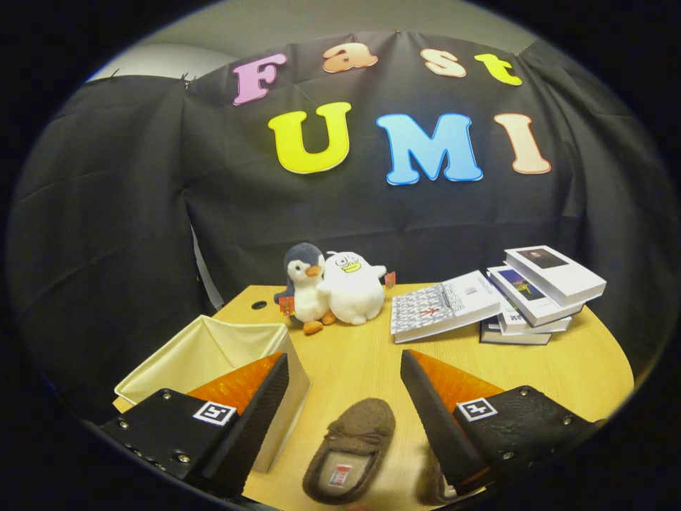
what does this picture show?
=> A fisheye view from a gripper over a wooden table holding plush toys, books, slippers and a bin, with a black curtain behind it that reads "Fast UMI".
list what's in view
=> A cream storage bin, two plush toys, several books, brown slippers, a wooden table, a black curtain with colourful letters, and the gripper's two fingers.
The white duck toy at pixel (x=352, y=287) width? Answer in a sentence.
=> Side to side, the width of the white duck toy at pixel (x=352, y=287) is about 6 in.
